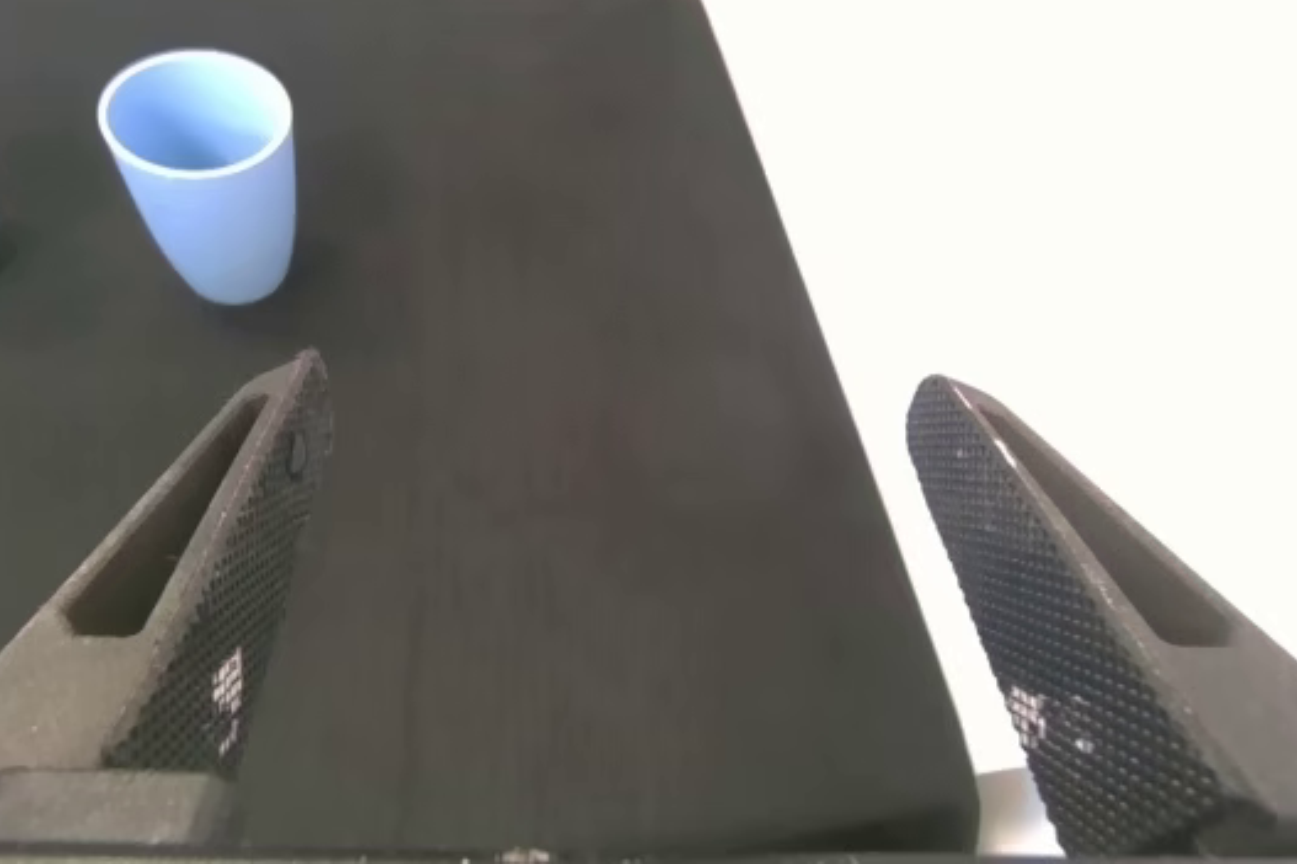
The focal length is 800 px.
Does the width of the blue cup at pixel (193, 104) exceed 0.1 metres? No
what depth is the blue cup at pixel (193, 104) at 371 millimetres
